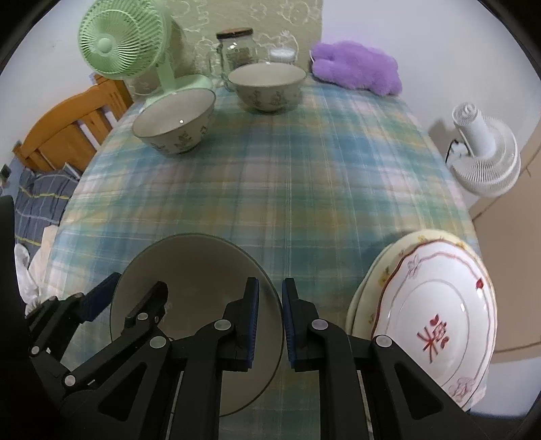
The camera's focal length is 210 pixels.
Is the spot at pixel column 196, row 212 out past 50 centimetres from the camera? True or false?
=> false
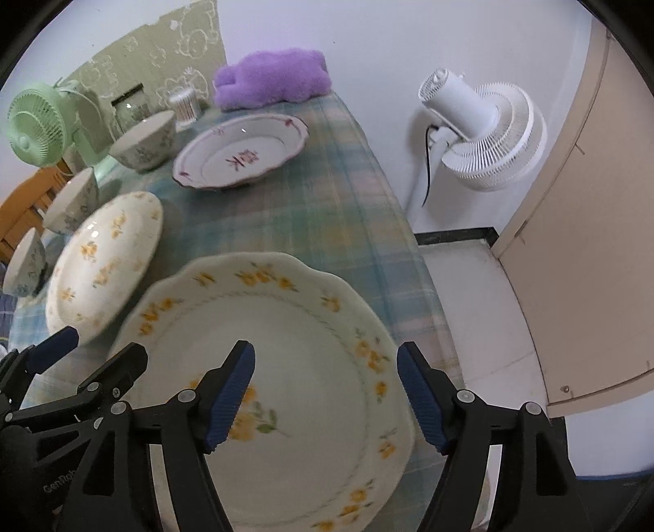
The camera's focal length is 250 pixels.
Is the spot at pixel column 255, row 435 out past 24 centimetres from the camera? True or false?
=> false
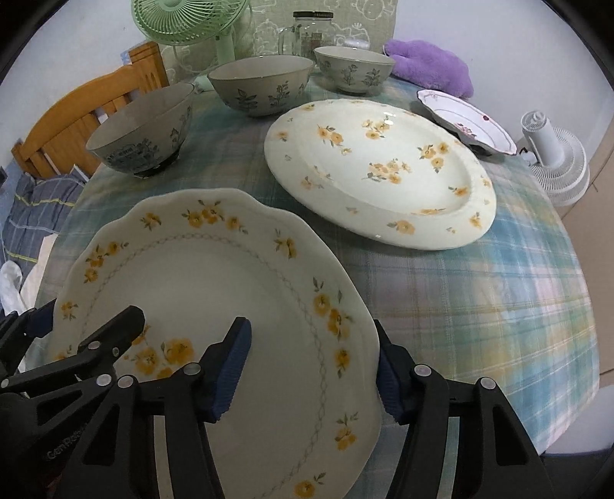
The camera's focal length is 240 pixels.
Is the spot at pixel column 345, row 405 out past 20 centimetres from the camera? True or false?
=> false
